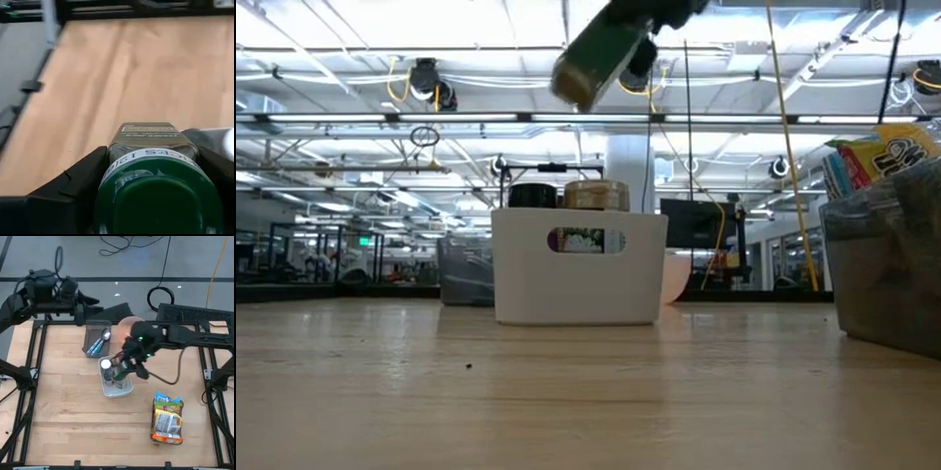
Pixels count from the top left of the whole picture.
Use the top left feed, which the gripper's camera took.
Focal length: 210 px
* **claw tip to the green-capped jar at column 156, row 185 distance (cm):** 4
